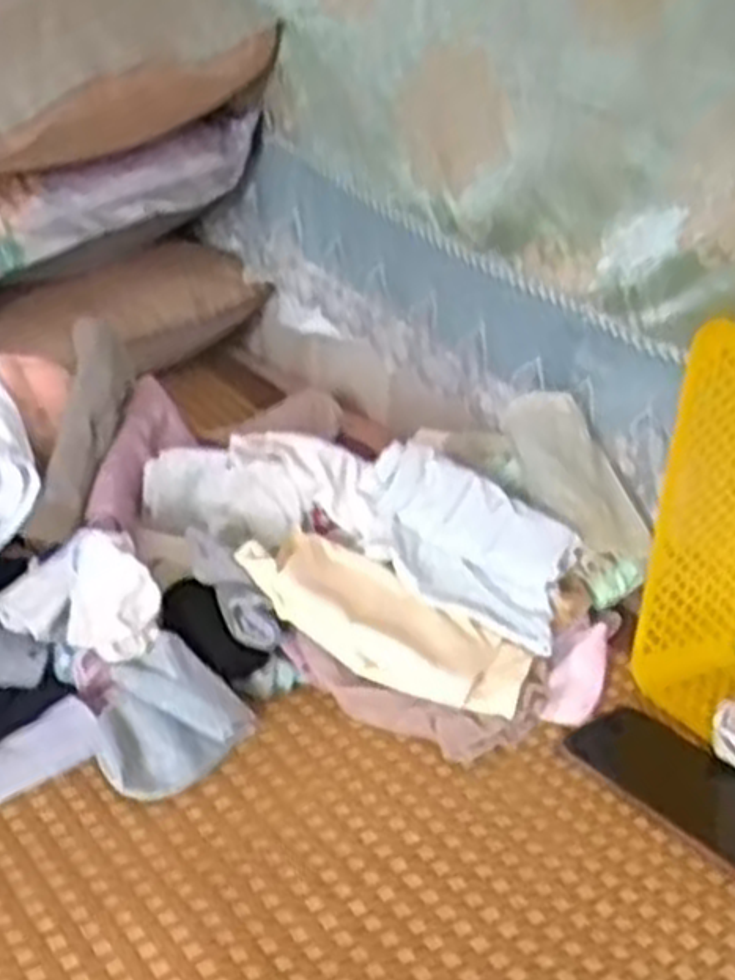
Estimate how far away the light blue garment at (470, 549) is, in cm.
85.0
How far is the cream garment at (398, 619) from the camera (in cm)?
82.8
